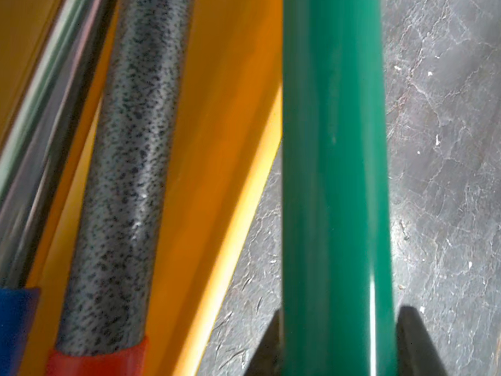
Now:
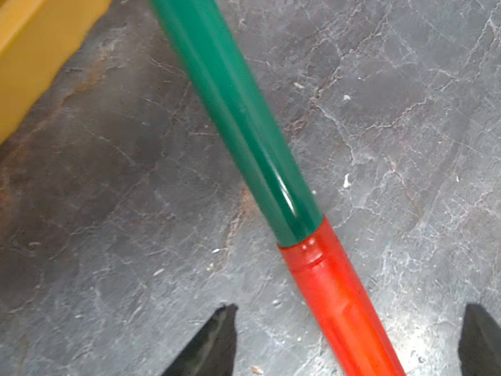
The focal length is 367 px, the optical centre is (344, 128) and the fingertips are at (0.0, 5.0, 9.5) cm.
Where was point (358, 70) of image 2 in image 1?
[435, 50]
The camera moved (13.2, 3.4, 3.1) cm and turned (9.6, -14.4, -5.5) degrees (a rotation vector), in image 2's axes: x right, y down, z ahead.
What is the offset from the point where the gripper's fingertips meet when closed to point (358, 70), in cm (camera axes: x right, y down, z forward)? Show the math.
Same point in image 1: (435, 50)
Lens distortion: small
With the camera's turn undone = (435, 50) rotated by (-9.6, 14.4, 5.5) degrees = (544, 123)
Parallax in x = 544 - 358 = 186 px
Pixels from centre = 544 - 344 = 200 px
Depth = (focal length * move right - pixels from centre * move ahead) / parallax = (367 * 13.2 - 200 * 3.1) / 186 = (4844.4 - 620) / 186 = 4224.4 / 186 = 22.7 cm
Right of the camera: about 0.9 cm
Down from the camera: about -3.3 cm
Offset = (right, down, depth) - fingertips = (0.9, -3.3, 22.7) - (0.0, 5.0, 9.5) = (0.9, -8.3, 13.2) cm
If I closed now, would that point be between the fingertips? no
